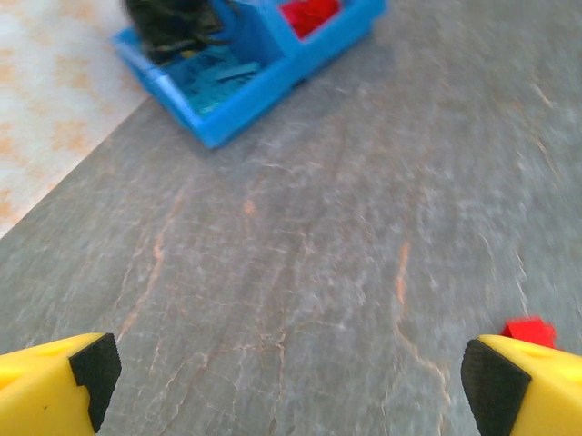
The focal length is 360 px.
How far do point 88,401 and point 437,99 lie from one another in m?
0.41

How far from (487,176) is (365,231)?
118 millimetres

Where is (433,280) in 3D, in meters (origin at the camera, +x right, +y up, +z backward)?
(0.115, -0.048, -0.280)

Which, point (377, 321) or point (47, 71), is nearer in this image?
point (377, 321)

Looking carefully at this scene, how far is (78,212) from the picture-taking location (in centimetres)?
48.7

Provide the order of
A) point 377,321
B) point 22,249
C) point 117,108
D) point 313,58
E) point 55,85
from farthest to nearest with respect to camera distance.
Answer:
1. point 117,108
2. point 55,85
3. point 22,249
4. point 313,58
5. point 377,321

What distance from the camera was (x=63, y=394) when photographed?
0.07 meters

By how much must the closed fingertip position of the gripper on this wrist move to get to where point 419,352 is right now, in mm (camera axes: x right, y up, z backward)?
(94, -61, -160)

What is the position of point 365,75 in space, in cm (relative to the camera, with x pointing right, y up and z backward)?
(10.0, 18.1, -45.2)

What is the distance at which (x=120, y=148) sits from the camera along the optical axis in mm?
545

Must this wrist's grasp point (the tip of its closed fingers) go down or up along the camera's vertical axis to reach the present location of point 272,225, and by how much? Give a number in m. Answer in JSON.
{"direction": "up", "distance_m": 0.028}

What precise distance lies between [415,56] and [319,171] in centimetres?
20.3

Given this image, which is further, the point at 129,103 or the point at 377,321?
the point at 129,103

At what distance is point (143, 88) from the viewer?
0.60 m

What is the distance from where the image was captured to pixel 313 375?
10.55 inches

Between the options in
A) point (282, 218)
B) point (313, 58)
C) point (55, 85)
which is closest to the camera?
point (282, 218)

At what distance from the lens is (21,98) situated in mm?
488

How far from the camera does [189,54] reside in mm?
469

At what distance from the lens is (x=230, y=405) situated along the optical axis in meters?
0.28

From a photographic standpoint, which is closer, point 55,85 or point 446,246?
point 446,246

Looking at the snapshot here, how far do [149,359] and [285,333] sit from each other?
0.427 ft

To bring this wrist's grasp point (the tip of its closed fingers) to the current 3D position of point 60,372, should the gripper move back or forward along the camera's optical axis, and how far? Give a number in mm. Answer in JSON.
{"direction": "back", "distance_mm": 22}

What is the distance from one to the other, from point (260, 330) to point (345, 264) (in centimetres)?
9.2

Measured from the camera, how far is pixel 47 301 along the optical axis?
40.7 cm

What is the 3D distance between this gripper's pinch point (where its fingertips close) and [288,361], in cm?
20.2

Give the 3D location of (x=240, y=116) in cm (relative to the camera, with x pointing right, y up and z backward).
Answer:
(-5.6, 12.3, -43.2)

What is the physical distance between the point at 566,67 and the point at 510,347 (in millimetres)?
401
